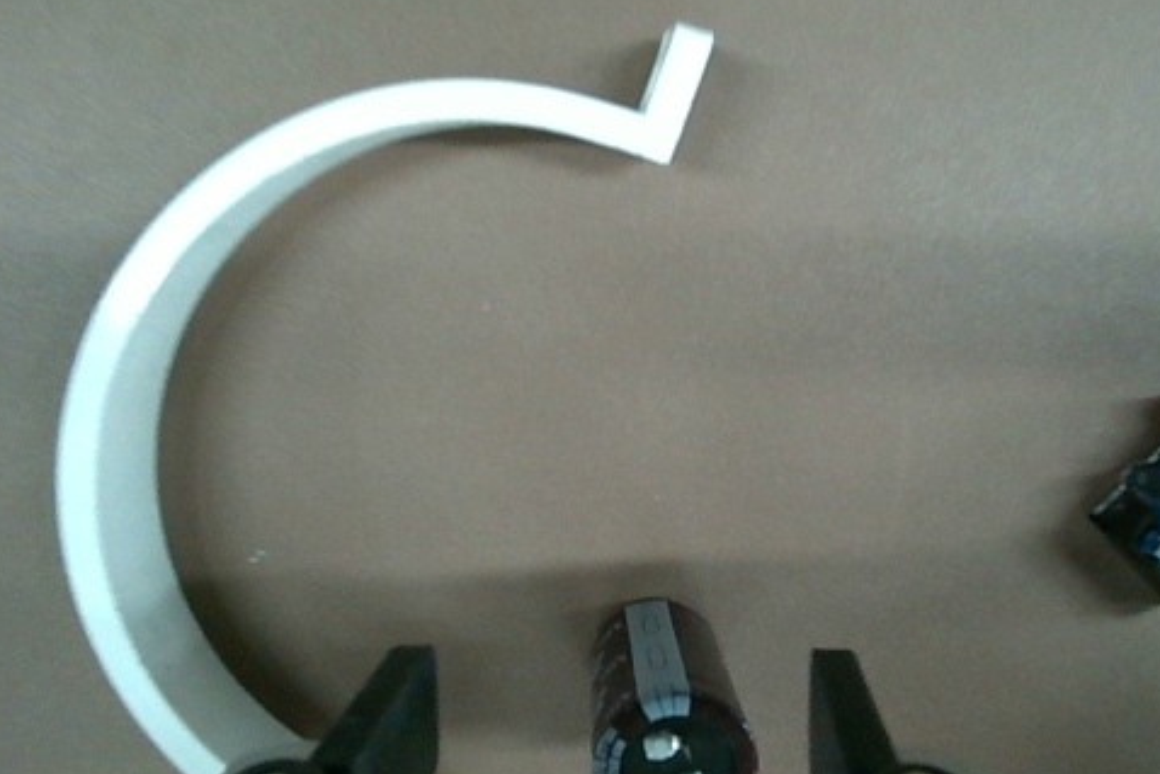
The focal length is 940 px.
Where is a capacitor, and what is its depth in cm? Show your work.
Location: (675, 753)
Endpoints: (595, 719), (743, 719)
Span in pixels = 743 - 595 = 148 px
Real span ≈ 2.6 cm
Depth = focal length × real span / span in pixels = 940 × 2.6 / 148 = 16.5 cm
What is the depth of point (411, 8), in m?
0.186
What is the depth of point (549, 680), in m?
0.207
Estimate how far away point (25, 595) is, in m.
0.192
